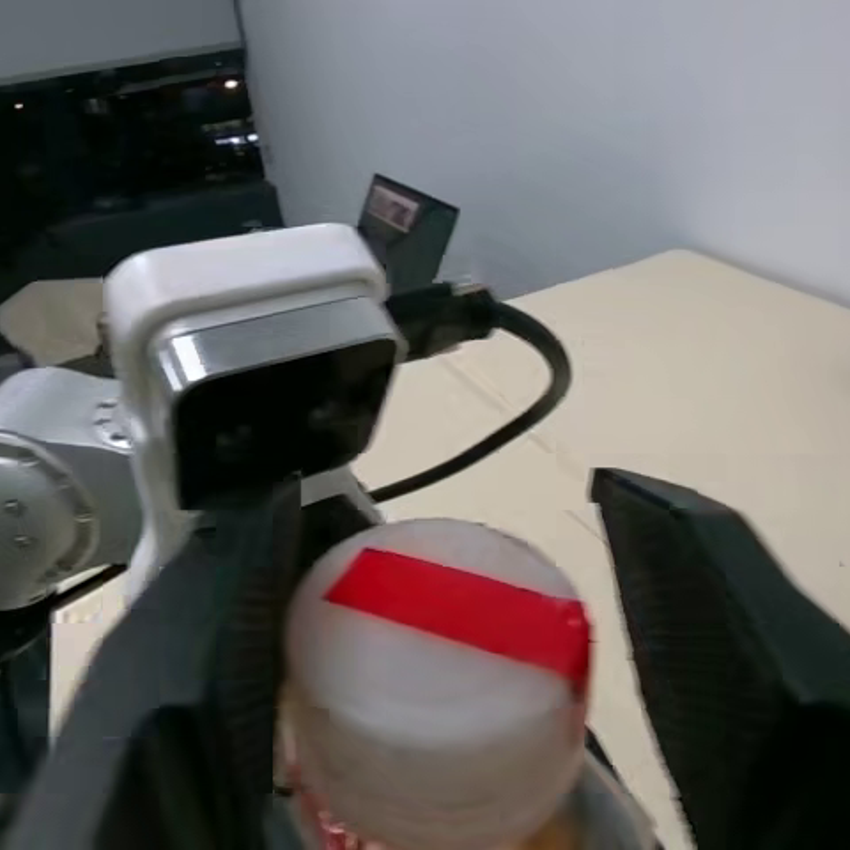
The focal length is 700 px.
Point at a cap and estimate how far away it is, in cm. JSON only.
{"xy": [431, 710], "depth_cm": 8.0}
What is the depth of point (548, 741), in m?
0.082
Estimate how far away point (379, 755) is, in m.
0.080
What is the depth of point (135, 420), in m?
0.120
